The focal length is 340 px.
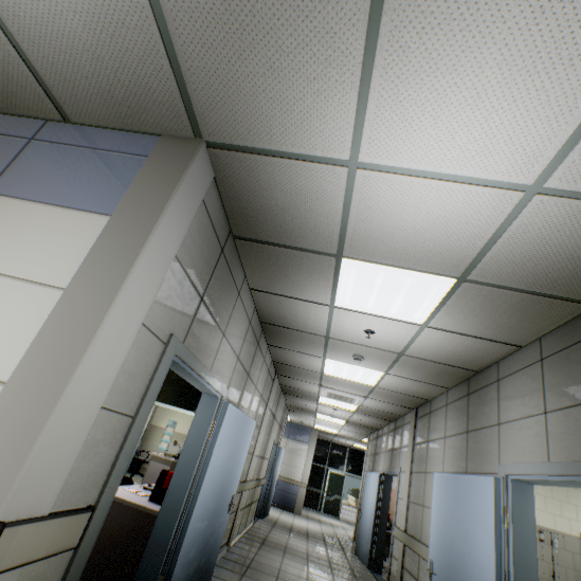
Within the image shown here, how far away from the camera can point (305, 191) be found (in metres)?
2.36

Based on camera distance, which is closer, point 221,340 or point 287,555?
point 221,340

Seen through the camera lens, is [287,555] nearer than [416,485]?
No

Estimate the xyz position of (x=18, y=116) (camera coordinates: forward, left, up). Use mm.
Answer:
(2452, 1997, 1273)

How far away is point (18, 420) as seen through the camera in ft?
4.62

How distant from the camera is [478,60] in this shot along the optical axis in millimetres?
1445

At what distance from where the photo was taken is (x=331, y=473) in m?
16.7

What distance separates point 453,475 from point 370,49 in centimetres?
452

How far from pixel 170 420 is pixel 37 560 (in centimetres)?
1177

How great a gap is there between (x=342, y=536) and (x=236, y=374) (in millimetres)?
10625

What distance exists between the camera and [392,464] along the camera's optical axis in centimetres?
801

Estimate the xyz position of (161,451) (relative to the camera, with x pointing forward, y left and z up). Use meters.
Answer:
(11.71, 4.53, -5.63)

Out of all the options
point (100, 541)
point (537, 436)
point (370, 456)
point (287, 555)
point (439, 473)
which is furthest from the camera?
point (370, 456)

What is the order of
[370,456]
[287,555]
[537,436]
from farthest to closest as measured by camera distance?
1. [370,456]
2. [287,555]
3. [537,436]

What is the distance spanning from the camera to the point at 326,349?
523 centimetres

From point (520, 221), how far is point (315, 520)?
14822 mm

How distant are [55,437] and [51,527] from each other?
432 mm

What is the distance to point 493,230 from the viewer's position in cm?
224

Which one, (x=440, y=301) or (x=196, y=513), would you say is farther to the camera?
(x=196, y=513)

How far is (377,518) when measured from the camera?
323 inches

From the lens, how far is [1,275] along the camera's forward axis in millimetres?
1798

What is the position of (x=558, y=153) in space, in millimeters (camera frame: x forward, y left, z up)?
(1718, -1329, 678)

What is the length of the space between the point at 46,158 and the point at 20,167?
0.17 m
